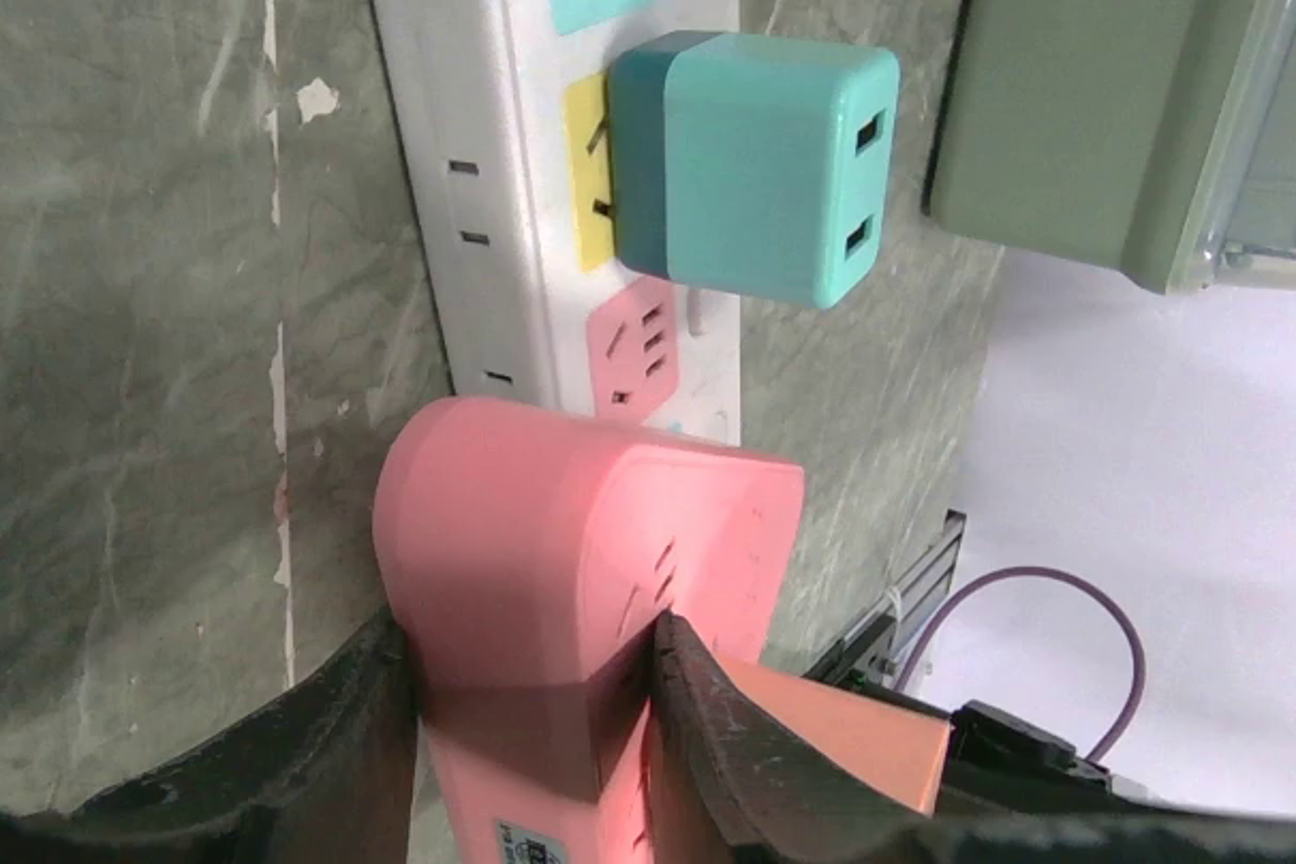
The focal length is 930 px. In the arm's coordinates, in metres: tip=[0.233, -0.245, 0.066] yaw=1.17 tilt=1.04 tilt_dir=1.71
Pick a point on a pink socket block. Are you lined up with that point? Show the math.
Pink socket block: pixel (559, 522)
Going straight down, the gripper lands at: (305, 538)
Offset right in the picture ≈ -0.022 m, ignoring height (the point only appears right of the landing spot because of the viewpoint)
Offset up in the picture ≈ 0.032 m
Picture right, in the arm's axes = (cos(yaw), sin(yaw)) = (cos(1.17), sin(1.17)) = (0.390, 0.921)
Picture up, in the arm's axes = (-sin(yaw), cos(yaw)) = (-0.921, 0.390)
Move = offset right * picture right + offset up * picture up = -0.022 * (0.390, 0.921) + 0.032 * (-0.921, 0.390) = (-0.038, -0.008) m
New position = tip + move = (0.233, -0.245) + (-0.038, -0.008) = (0.195, -0.253) m
Distance to move = sqrt((-0.038)^2 + (-0.008)^2) = 0.039 m
Lined up (within 0.02 m)? 0.039 >= 0.02, so no
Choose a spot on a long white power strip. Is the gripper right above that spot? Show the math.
Long white power strip: pixel (578, 336)
Going straight down, the gripper lands at: (305, 538)
Offset right in the picture ≈ 0.045 m
Offset up in the picture ≈ 0.035 m
Picture right, in the arm's axes = (cos(yaw), sin(yaw)) = (cos(1.17), sin(1.17)) = (0.390, 0.921)
Picture up, in the arm's axes = (-sin(yaw), cos(yaw)) = (-0.921, 0.390)
Move = offset right * picture right + offset up * picture up = 0.045 * (0.390, 0.921) + 0.035 * (-0.921, 0.390) = (-0.015, 0.055) m
New position = tip + move = (0.233, -0.245) + (-0.015, 0.055) = (0.218, -0.190) m
Distance to move = sqrt((-0.015)^2 + 0.055^2) = 0.057 m
Lined up (within 0.02 m)? 0.057 >= 0.02, so no
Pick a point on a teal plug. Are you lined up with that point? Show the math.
Teal plug: pixel (749, 116)
Going straight down, the gripper lands at: (305, 538)
Offset right in the picture ≈ 0.047 m
Offset up in the picture ≈ 0.075 m
Picture right, in the arm's axes = (cos(yaw), sin(yaw)) = (cos(1.17), sin(1.17)) = (0.390, 0.921)
Picture up, in the arm's axes = (-sin(yaw), cos(yaw)) = (-0.921, 0.390)
Move = offset right * picture right + offset up * picture up = 0.047 * (0.390, 0.921) + 0.075 * (-0.921, 0.390) = (-0.051, 0.073) m
New position = tip + move = (0.233, -0.245) + (-0.051, 0.073) = (0.182, -0.172) m
Distance to move = sqrt((-0.051)^2 + 0.073^2) = 0.089 m
Lined up (within 0.02 m)? 0.089 >= 0.02, so no
